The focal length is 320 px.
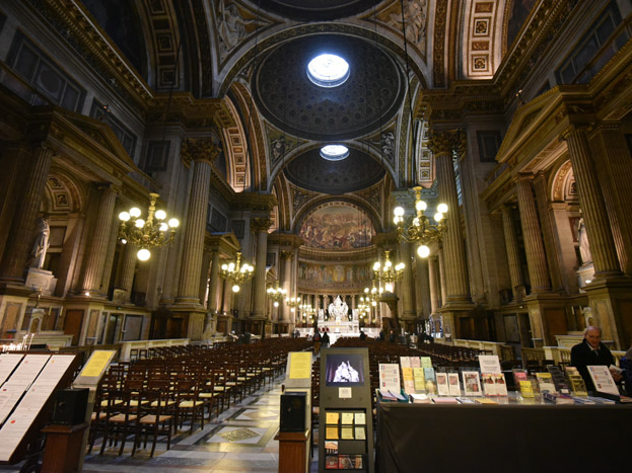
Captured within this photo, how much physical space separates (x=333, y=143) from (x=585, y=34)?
63.8ft

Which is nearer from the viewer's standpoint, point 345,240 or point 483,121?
point 483,121

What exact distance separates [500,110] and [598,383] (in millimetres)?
12966

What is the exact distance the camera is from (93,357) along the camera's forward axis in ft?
10.3

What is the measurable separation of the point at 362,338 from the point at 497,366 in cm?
1684

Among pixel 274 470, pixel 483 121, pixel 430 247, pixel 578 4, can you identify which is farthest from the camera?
pixel 430 247

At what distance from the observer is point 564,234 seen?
9.97 metres

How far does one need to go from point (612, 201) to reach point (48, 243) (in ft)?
52.4

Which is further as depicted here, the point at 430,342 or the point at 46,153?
the point at 430,342

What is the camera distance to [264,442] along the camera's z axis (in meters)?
3.93

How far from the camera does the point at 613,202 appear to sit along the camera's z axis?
23.6ft

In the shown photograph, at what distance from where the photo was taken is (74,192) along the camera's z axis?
11.4 metres

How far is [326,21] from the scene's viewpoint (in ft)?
53.5

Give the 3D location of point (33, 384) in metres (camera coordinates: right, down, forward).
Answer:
(-2.28, 1.20, 2.75)

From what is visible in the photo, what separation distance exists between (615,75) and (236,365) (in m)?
10.2

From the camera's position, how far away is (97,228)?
1127cm

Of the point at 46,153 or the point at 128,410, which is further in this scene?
the point at 46,153

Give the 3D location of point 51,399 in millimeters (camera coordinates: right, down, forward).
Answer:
(-2096, 1297, 2688)

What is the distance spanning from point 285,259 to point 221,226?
34.9 ft

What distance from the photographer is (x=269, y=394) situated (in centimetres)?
709

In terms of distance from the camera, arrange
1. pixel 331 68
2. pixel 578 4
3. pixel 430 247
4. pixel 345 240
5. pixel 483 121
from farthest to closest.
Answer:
pixel 345 240
pixel 331 68
pixel 430 247
pixel 483 121
pixel 578 4

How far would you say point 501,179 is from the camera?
35.1 ft

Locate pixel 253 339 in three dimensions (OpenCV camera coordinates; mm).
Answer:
(-4021, 6675, 21198)
